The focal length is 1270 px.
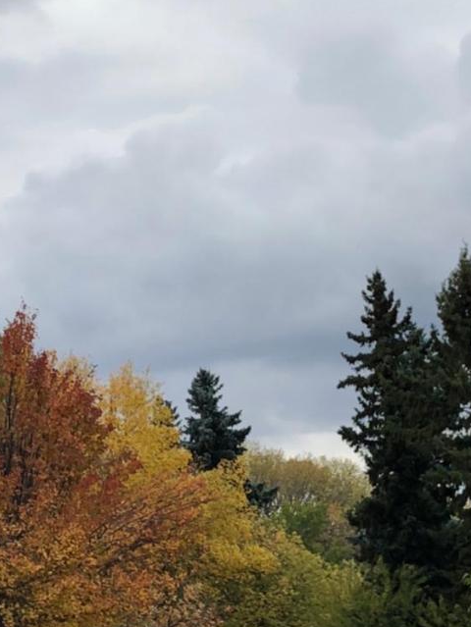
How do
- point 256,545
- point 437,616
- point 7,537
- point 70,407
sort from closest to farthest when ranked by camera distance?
1. point 7,537
2. point 70,407
3. point 437,616
4. point 256,545

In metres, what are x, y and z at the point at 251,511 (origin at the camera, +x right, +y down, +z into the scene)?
(0.61, 7.45, 47.28)

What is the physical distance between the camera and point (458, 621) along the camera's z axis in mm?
37247

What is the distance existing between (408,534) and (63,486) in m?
25.8

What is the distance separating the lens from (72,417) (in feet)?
56.7

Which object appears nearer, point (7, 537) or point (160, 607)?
point (7, 537)

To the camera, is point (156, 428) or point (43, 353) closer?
point (43, 353)

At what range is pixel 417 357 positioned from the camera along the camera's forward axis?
4485 cm

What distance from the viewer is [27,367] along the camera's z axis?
17.5 metres

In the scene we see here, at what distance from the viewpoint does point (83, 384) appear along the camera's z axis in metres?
32.5

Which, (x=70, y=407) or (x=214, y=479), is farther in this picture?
(x=214, y=479)

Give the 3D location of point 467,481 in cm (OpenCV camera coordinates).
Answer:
(711, 515, 3862)

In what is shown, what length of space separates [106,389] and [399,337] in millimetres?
11788

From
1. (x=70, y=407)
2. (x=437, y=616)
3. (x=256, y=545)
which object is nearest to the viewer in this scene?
(x=70, y=407)

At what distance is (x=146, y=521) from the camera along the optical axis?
17304mm

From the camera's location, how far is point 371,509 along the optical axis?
138 ft

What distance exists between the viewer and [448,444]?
1559 inches

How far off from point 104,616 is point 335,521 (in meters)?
59.6

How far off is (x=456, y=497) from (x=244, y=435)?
644 inches

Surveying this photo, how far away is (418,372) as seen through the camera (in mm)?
43295

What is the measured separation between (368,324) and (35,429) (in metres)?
30.6

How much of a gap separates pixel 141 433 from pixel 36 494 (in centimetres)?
2304

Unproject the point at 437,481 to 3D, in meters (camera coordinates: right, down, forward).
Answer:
(6.35, 5.29, 39.67)
